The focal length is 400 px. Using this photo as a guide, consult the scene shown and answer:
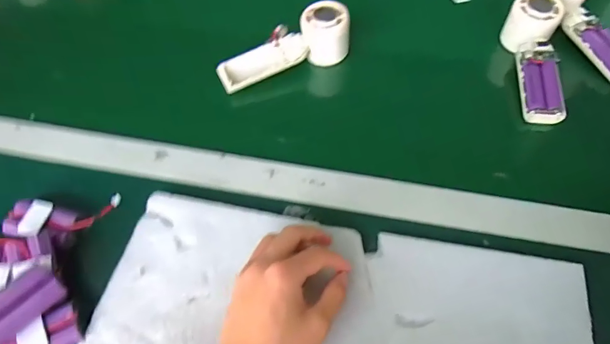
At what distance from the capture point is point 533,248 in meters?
0.357

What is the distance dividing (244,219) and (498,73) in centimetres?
38.6

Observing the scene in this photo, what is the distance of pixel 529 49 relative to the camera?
460 mm

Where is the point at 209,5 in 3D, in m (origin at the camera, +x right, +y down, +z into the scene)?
(-0.148, -0.260, 0.636)

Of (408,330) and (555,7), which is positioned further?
(555,7)

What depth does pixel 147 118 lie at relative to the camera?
0.577m

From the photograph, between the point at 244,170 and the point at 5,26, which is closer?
the point at 244,170

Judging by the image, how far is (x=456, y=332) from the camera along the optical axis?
0.321 meters

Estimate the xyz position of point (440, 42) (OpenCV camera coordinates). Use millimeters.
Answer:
(214, -204, 627)

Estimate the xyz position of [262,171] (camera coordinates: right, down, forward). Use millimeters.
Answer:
(-44, -1, 427)

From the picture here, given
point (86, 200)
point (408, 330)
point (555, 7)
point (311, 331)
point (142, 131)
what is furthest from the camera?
point (142, 131)

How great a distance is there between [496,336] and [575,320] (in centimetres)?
6.5

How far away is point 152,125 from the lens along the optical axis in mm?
576

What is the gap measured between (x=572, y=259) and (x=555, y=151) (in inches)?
9.46

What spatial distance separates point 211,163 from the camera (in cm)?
43.5

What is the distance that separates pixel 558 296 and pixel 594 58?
312mm

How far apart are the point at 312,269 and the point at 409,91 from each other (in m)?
0.432

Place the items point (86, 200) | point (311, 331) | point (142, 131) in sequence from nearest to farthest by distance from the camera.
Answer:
point (311, 331)
point (86, 200)
point (142, 131)

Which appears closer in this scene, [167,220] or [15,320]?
[15,320]

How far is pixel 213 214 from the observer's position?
391mm

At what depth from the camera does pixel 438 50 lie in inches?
24.81

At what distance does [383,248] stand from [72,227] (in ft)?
0.951

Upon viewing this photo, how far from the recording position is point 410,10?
638mm
